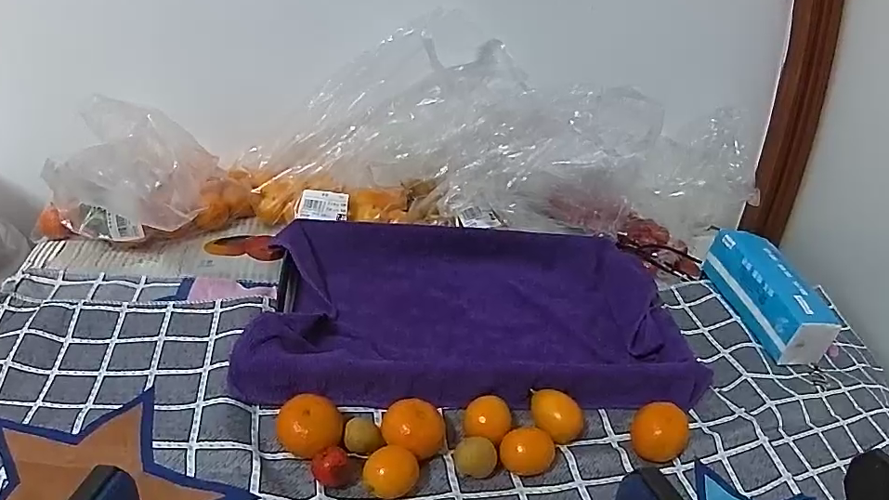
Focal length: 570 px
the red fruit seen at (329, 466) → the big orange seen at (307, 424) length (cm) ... 3.1
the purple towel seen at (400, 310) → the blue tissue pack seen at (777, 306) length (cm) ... 36.3
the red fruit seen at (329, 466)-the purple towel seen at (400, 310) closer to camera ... red fruit
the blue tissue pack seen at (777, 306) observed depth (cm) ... 45.1
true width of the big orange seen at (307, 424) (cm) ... 4.0
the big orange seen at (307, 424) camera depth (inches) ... 13.5
